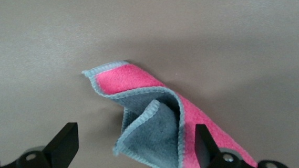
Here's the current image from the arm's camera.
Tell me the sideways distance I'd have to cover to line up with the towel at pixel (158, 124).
16 mm to the right.

